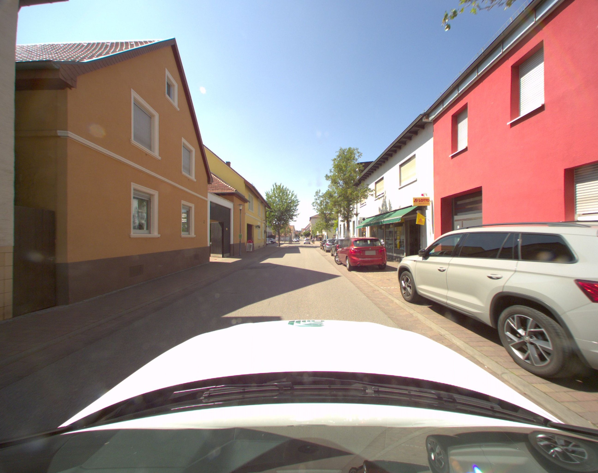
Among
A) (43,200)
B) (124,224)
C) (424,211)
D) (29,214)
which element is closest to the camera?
(29,214)

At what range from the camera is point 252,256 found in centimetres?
1773

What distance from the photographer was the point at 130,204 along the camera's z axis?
289 inches

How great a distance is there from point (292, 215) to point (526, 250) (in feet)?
132

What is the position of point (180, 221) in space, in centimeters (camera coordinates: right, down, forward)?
(-596, -66, 1087)

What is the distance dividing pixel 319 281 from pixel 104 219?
651cm

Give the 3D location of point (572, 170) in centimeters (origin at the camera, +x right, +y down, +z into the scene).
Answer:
(609, -144, 506)

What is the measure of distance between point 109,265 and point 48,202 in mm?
2069

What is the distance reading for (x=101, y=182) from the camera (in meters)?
6.20

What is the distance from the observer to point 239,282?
6.97m

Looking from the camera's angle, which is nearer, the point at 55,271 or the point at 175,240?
the point at 55,271

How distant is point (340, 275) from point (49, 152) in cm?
887

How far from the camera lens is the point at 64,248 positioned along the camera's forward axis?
5284 millimetres

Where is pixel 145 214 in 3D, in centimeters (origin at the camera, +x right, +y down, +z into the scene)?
(-619, -78, 875)

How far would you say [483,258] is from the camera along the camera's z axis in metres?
3.05

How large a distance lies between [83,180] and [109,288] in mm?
2789

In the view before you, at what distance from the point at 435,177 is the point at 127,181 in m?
12.0

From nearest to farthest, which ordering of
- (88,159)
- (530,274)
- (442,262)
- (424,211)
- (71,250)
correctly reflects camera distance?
(530,274) → (442,262) → (71,250) → (88,159) → (424,211)

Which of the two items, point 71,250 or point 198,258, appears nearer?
point 71,250

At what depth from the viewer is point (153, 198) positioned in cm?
878

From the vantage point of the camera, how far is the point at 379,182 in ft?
58.1

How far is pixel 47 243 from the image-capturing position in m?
5.05

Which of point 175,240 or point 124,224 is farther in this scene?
point 175,240
